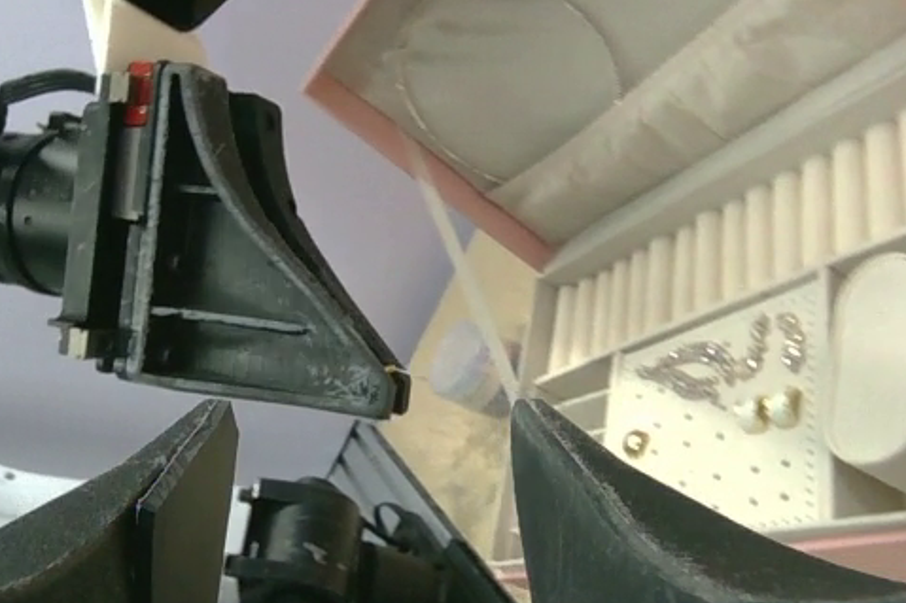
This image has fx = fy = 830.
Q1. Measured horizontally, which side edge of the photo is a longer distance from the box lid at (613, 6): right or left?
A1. left

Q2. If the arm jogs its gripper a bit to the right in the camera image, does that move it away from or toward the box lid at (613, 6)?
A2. toward

